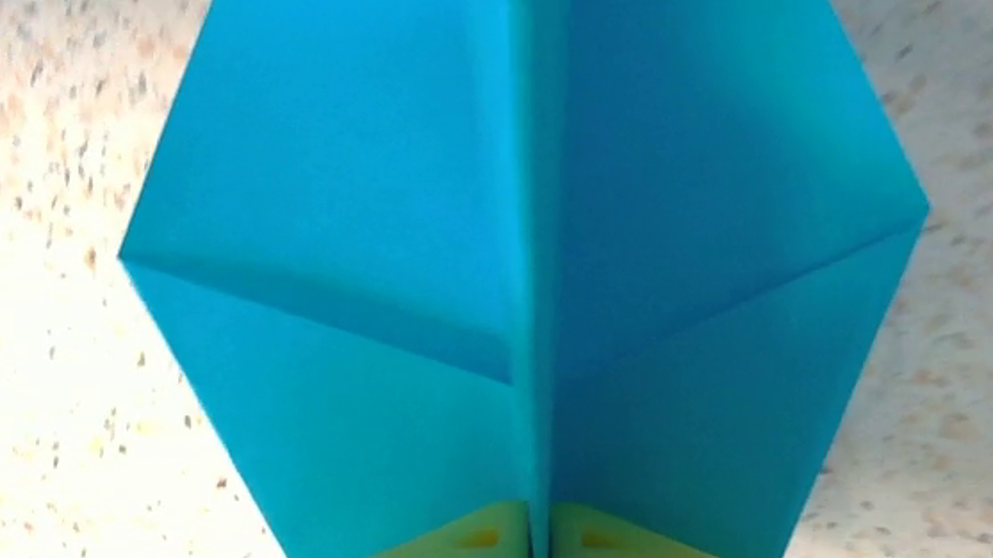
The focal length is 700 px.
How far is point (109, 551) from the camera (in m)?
0.16
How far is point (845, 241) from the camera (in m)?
0.09
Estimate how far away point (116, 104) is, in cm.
14.9
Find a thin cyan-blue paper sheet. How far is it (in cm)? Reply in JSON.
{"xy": [443, 259], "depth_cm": 9.1}
